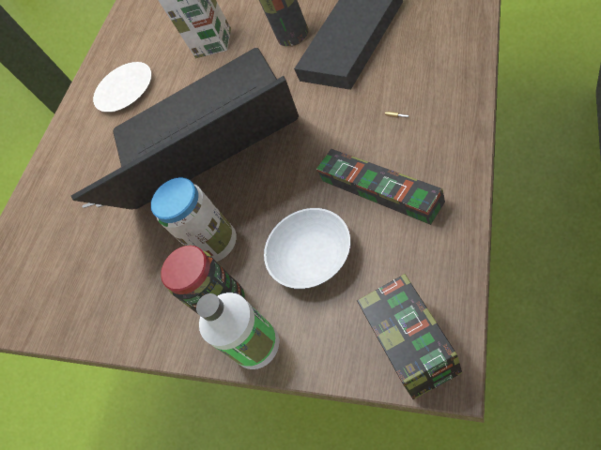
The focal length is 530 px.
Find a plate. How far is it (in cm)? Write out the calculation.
Pixel: (122, 86)
Edge pixels: (95, 106), (149, 66)
Apparent size = √((149 - 95)² + (106 - 66)²) = 67 px
True size ≈ 14.4 cm
Depth = focal length · true size / apparent size = 530 · 14.4 / 67 = 113.9 cm
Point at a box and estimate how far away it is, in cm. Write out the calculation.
Pixel: (382, 186)
Edge pixels: (322, 160), (441, 208)
Apparent size = √((441 - 322)² + (208 - 160)²) = 128 px
True size ≈ 19.8 cm
Depth = focal length · true size / apparent size = 530 · 19.8 / 128 = 82.0 cm
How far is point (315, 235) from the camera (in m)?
0.80
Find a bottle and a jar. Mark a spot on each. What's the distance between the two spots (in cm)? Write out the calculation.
Bottle: at (237, 330), depth ≈ 64.3 cm
Jar: at (196, 276), depth ≈ 68.3 cm
Difference across the image ≈ 8.4 cm
Depth difference = 68.3 - 64.3 = 4.0 cm
Distance = √(difference across the image² + depth difference²) = √(8.4² + 4.0²) = 9.3 cm
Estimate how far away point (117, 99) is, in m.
1.15
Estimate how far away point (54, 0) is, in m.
3.11
